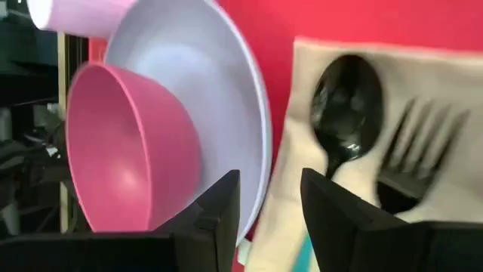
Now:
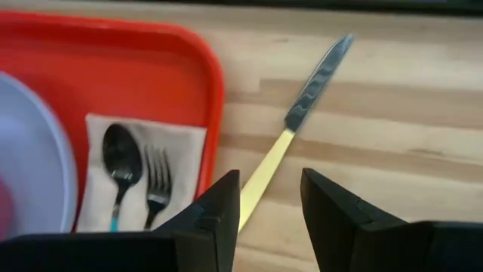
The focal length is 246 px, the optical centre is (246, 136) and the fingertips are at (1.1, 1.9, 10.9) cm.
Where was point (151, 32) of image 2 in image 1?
out of view
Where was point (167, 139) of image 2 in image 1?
[452, 87]
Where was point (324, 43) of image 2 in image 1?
out of view
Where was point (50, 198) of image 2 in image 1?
[239, 152]
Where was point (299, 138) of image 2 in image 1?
out of view
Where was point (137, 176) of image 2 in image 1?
[365, 148]
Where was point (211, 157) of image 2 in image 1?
out of view
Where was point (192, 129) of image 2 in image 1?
out of view
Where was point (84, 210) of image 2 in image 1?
[277, 177]
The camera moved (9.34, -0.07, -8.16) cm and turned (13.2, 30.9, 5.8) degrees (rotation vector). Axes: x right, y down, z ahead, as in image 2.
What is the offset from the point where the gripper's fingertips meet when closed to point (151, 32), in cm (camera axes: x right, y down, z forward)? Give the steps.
In image 1: out of view, so can't triangulate
Depth by eye ≈ 23.5 cm
Right of the camera = (x - centre x) * depth / focal length = (151 - 246) * 23.5 / 246 = -9.1 cm
Down from the camera = (y - centre y) * depth / focal length = (32 - 136) * 23.5 / 246 = -9.9 cm
From the fingertips = (right, down, depth) - fingertips = (-9.1, -9.9, 23.5) - (1.1, 1.9, 10.9) = (-10.2, -11.8, 12.6) cm
Between the fingers? no
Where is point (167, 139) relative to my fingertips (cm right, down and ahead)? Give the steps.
In image 1: (452, 87)
Lens distortion: small
Without the rotation = (452, 87) rotated by (-13.2, -30.9, -5.8) degrees = (281, 140)
Disparity in x = 281 - 167 = 114 px
Pixels from centre = 281 - 246 = 35 px
Depth = (focal length * move right - pixels from centre * move ahead) / disparity = (246 * 9.34 - 35 * (-8.16)) / 114 = (2297.64 - (-285.6)) / 114 = 2583.24 / 114 = 22.7 cm
Right of the camera = (x - centre x) * depth / focal length = (167 - 246) * 22.7 / 246 = -7.3 cm
Down from the camera = (y - centre y) * depth / focal length = (139 - 136) * 22.7 / 246 = 0.3 cm
From the fingertips = (right, down, depth) - fingertips = (-7.3, 0.3, 22.7) - (1.1, 1.9, 10.9) = (-8.4, -1.6, 11.8) cm
Between the fingers? no
